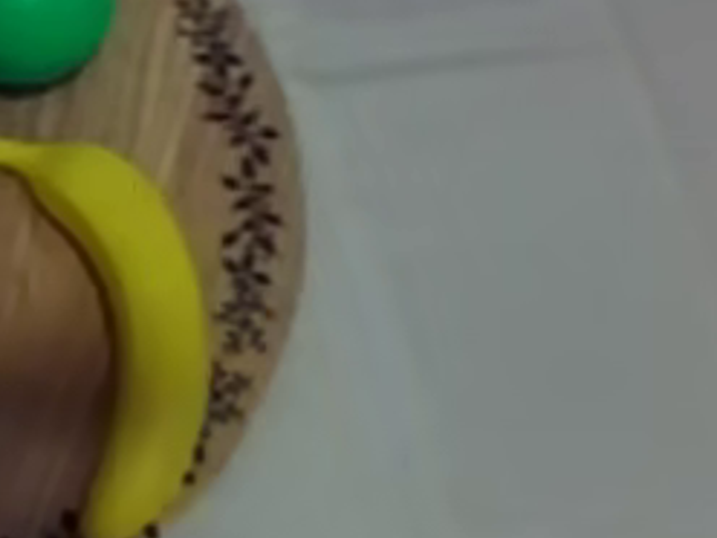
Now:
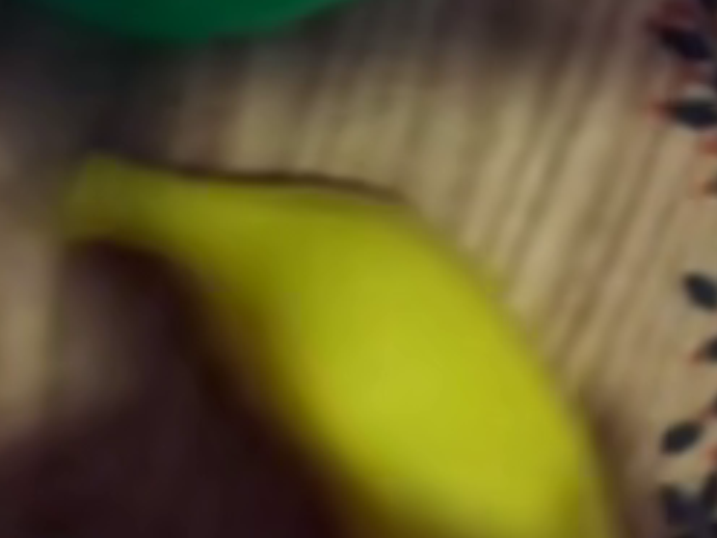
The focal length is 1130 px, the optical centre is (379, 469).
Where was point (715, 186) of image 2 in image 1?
[230, 143]
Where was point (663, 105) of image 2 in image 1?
[205, 114]
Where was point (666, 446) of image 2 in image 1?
[224, 242]
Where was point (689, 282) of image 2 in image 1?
[225, 179]
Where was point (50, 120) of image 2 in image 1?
out of view
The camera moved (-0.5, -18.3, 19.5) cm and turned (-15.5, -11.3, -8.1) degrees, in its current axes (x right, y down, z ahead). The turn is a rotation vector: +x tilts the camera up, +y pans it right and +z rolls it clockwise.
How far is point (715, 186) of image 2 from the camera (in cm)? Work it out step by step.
Same point in image 1: (230, 143)
Lens distortion: too large to triangulate
Estimated depth ≈ 15.9 cm
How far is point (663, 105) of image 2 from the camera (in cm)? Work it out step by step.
Same point in image 1: (205, 114)
Lens distortion: too large to triangulate
Estimated depth ≈ 15.5 cm
